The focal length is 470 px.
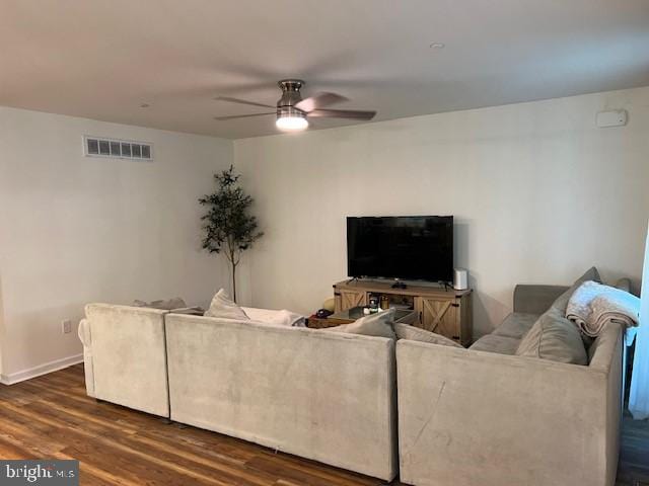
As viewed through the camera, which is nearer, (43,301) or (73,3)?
(73,3)

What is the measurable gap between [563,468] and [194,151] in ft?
17.3

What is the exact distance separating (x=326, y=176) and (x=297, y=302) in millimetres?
1693

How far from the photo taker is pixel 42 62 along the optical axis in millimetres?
3023

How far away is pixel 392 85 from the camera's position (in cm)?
381

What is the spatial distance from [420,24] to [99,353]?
10.6ft

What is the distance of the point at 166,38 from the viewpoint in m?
2.66

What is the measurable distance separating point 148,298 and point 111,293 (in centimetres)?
51

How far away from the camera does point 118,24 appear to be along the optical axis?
2.45 meters

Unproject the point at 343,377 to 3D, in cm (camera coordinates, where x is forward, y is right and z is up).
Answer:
(261, 10, -74)

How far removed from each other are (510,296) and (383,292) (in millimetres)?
1300

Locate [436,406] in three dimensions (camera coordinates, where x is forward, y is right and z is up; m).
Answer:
(2.38, 0.56, -0.82)

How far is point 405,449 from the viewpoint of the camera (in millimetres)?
2492

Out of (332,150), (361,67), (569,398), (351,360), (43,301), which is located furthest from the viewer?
(332,150)

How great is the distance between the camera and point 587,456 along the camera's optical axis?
2.06 meters

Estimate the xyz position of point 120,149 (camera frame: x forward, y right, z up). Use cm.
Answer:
(518, -223, 102)

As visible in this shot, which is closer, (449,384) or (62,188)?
(449,384)

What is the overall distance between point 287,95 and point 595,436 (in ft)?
9.41

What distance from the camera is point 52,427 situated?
3.36 m

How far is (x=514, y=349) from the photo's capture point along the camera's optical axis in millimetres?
3227

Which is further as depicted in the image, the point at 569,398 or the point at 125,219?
the point at 125,219

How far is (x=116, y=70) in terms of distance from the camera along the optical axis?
127 inches

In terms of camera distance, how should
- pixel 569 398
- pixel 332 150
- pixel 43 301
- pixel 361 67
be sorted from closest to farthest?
pixel 569 398
pixel 361 67
pixel 43 301
pixel 332 150
